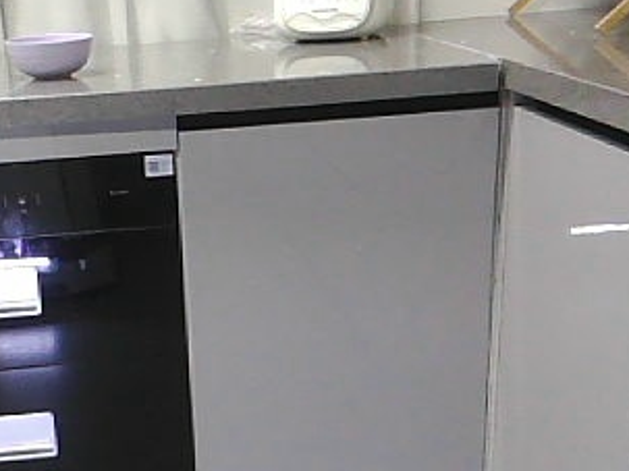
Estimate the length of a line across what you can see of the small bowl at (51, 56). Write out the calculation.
True size ≈ 11.5 cm
Endpoints: (9, 56), (88, 56)
Size in the image = 88 - 9 = 79 px
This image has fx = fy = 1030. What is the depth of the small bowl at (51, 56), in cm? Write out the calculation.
Distance from the camera = focal length * true size / size in the image = 1030 * 11.5 / 79 = 149.9 cm
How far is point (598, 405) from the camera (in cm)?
121.8
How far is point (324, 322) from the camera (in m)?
1.546
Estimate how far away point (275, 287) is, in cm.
152.0
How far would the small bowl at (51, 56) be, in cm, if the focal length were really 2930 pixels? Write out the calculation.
Distance from the camera = focal length * true size / size in the image = 2930 * 11.5 / 79 = 426.5 cm
